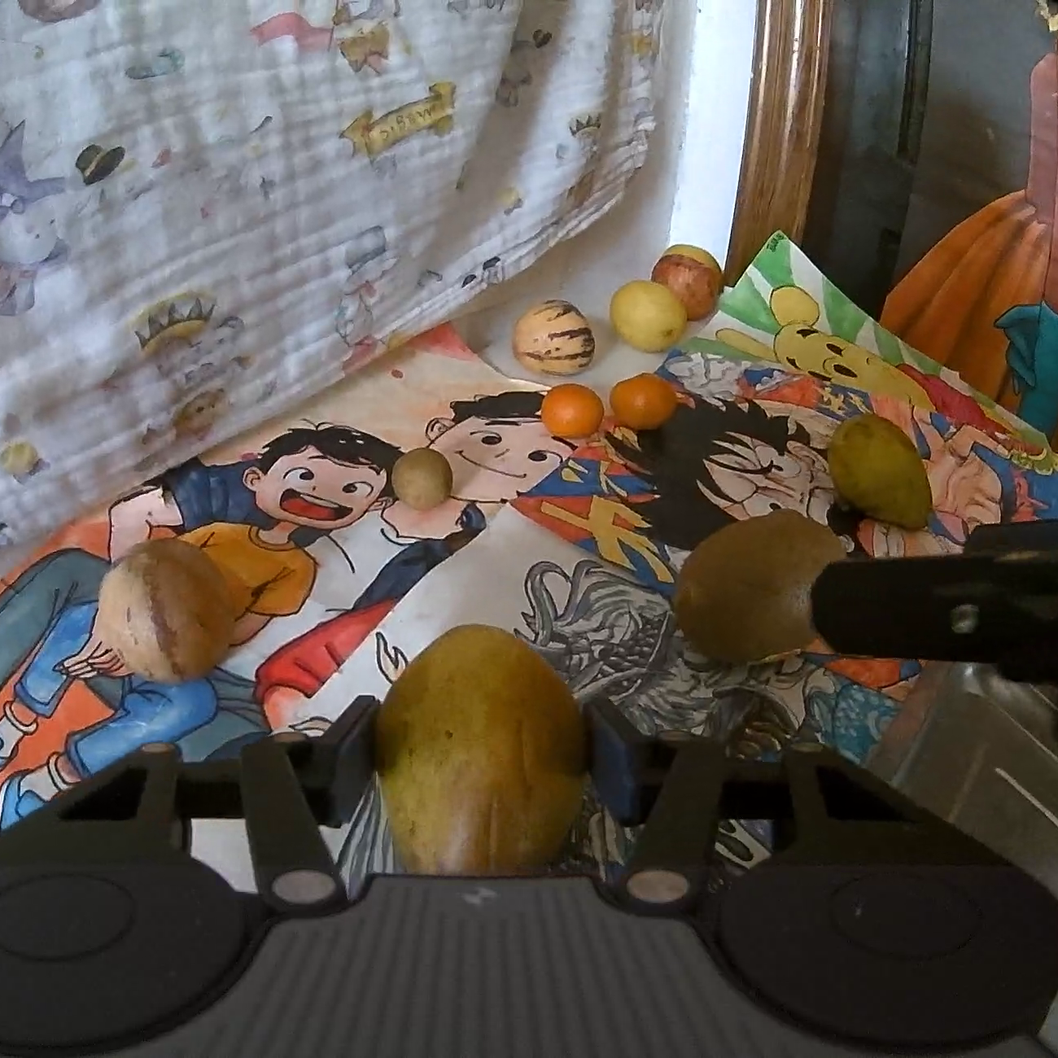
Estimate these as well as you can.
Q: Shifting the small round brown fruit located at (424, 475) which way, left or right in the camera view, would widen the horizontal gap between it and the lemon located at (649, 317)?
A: Left.
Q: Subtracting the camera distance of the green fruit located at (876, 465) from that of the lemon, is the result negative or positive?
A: Positive.
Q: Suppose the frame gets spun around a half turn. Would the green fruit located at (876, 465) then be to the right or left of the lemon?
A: Left.
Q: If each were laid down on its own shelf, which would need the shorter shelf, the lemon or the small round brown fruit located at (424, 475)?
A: The small round brown fruit.
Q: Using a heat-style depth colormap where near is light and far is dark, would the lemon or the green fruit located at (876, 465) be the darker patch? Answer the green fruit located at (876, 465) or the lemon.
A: The lemon.
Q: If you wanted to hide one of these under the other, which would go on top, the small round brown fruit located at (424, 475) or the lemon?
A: The lemon.
